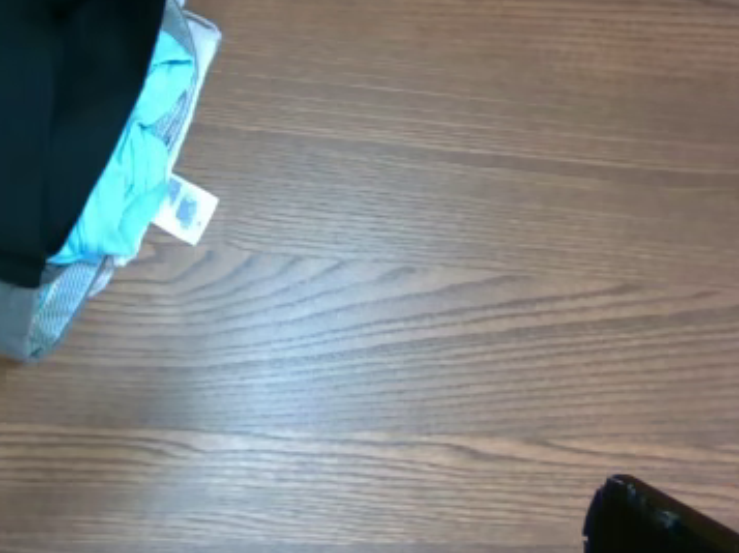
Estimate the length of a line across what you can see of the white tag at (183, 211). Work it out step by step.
Real size ≈ 3.7 cm
Opposite edges: (172, 234), (196, 186)
Size in pixels = sqrt((196 - 172)^2 + (234 - 186)^2) = 54 px
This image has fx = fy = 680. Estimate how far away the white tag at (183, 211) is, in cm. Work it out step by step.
Distance from the camera = focal length * real size / size in pixels = 680 * 3.7 / 54 = 46.6 cm
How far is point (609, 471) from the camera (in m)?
0.491
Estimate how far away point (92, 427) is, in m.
0.431
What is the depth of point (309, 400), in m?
0.459
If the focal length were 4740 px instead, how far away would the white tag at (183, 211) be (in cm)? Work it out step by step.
Distance from the camera = focal length * real size / size in pixels = 4740 * 3.7 / 54 = 324.8 cm
